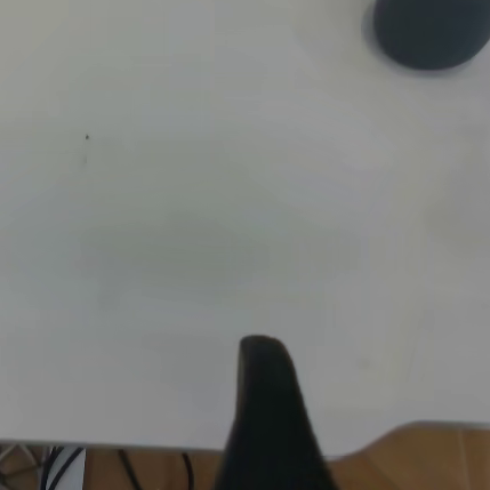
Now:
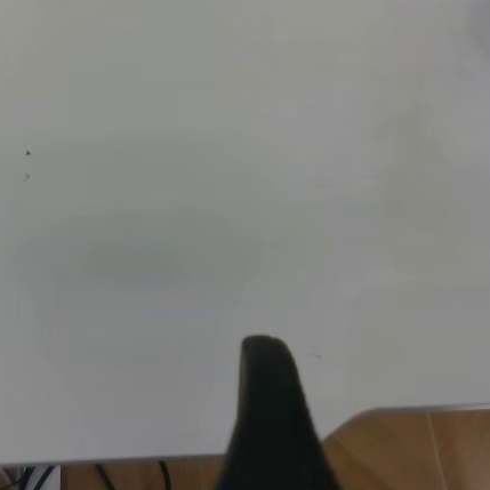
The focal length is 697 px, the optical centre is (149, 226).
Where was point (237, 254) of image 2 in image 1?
[279, 252]
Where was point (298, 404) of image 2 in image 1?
on the gripper
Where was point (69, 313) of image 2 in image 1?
[106, 297]
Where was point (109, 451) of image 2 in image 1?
[136, 438]
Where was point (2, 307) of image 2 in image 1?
[41, 286]
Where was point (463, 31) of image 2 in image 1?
out of view
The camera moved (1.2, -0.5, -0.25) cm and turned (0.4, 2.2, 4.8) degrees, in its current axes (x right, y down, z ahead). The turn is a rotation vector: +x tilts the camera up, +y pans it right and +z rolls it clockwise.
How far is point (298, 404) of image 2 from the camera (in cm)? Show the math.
Match in image 1: it moves with the camera, so can't triangulate
Depth by eye ≈ 10.3 cm
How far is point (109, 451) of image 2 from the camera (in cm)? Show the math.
Match in image 1: (136, 438)
Lens distortion: small
Without the rotation = (136, 438) rotated by (-0.4, -2.2, -4.8) degrees = (127, 445)
Parallax in x = 127 − 109 = 18 px
Pixels from centre = 127 − 149 = -22 px
Depth = (focal length × move right − pixels from centre × move ahead) / parallax = (697 × 1.2 − (-22) × (-0.25)) / 18 = (836.4 − 5.5) / 18 = 830.9 / 18 = 46.2 cm
